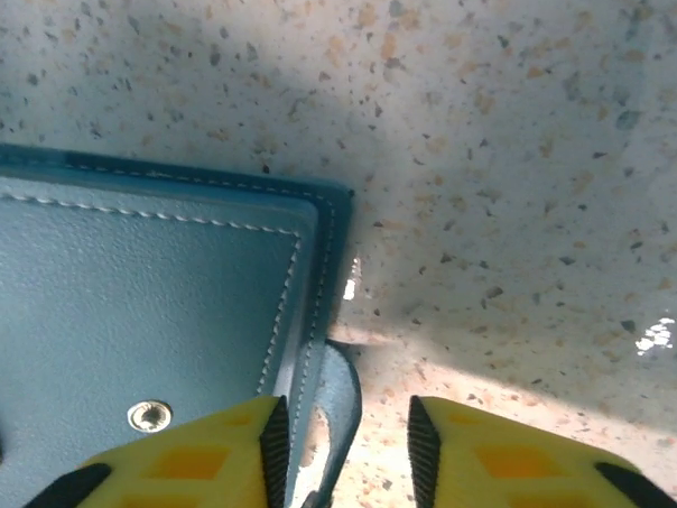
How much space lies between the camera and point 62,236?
8.3 centimetres

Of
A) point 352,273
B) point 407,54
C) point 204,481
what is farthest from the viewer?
point 352,273

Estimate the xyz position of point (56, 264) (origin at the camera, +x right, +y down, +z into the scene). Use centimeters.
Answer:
(-5.5, 0.2, 8.6)

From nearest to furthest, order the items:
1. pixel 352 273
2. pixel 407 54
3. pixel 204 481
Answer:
pixel 204 481 < pixel 407 54 < pixel 352 273

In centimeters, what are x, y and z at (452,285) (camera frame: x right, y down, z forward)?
(2.5, 0.7, 9.7)

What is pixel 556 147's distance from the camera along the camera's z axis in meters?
0.080

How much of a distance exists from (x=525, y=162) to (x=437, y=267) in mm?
28

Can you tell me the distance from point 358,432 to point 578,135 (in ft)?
0.306

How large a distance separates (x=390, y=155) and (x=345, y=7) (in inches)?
1.17

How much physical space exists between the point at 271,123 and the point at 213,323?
46 mm

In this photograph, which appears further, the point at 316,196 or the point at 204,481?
the point at 316,196

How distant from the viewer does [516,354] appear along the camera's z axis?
97 mm

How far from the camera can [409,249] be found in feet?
0.322

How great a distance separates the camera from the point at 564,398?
0.097 meters

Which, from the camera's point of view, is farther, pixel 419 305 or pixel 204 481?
pixel 419 305

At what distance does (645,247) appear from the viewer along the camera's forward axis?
0.262ft

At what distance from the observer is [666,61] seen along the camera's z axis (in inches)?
2.73

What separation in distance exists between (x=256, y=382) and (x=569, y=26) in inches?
3.72

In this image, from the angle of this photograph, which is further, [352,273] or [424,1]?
[352,273]

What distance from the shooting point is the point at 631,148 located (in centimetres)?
7.5

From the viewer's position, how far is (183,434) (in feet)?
0.239

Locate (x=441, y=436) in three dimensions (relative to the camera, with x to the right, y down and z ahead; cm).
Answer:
(1.7, 2.9, 7.0)

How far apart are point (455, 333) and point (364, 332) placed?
0.89 inches
